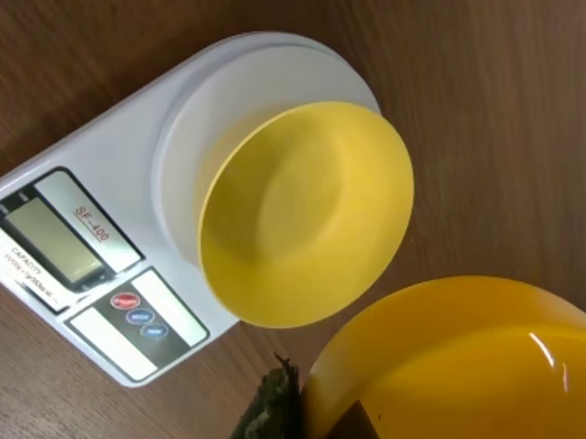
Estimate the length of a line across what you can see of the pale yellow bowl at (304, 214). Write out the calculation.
True size ≈ 11.9 cm
Opposite edges: (220, 300), (393, 127)
Size in the image = √((393 - 220)² + (300 - 127)²) = 245 px
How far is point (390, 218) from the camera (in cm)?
27.8
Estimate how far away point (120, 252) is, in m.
0.269
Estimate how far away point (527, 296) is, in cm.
9.1
